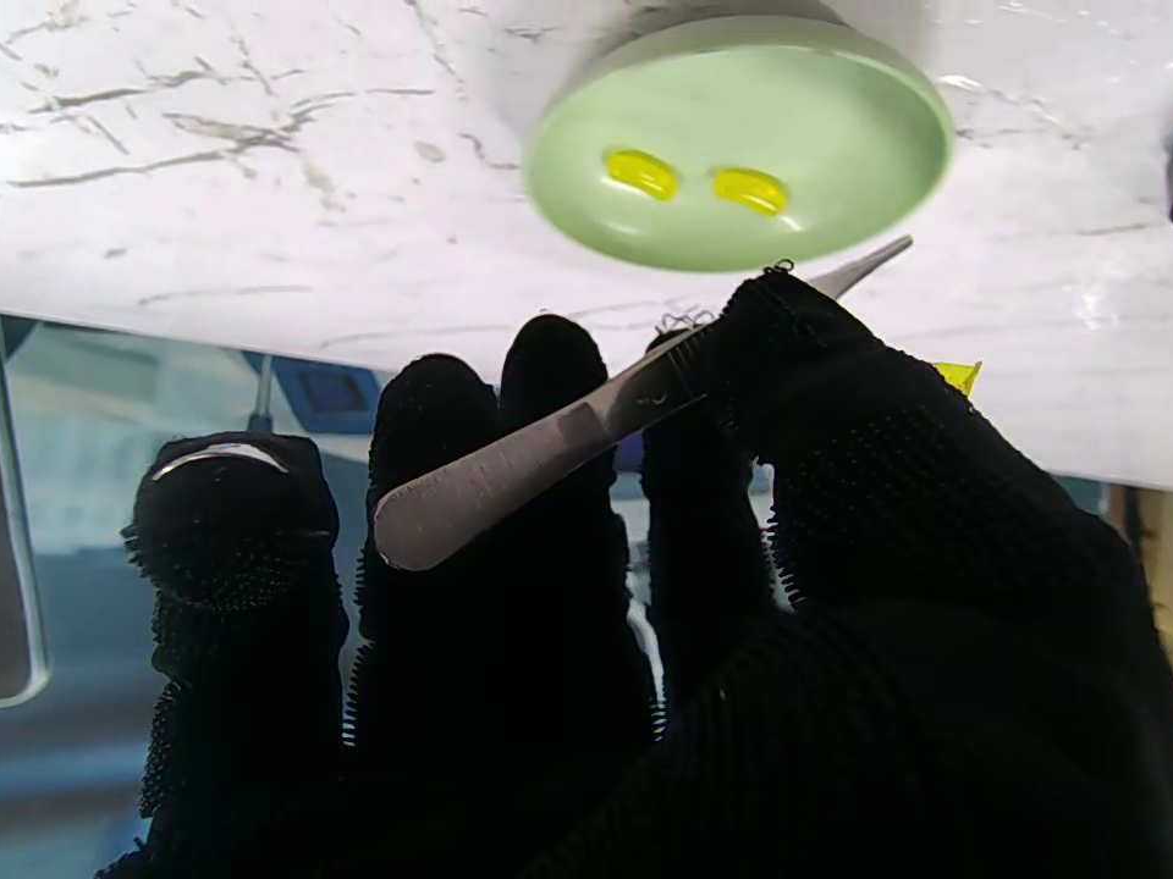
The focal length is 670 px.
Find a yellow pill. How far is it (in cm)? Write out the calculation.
Pixel: (635, 169)
Edge pixels: (608, 157), (676, 187)
Apparent span = sqrt((676 - 608)^2 + (187 - 157)^2) = 74 px
True span ≈ 2.1 cm
Distance = focal length * true span / apparent span = 670 * 2.1 / 74 = 19.0 cm
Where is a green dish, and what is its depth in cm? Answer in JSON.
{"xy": [744, 144], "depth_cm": 17.4}
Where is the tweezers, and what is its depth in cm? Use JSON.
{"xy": [440, 510], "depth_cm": 9.8}
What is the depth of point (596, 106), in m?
0.155
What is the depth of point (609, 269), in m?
0.262
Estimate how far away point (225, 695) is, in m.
0.094
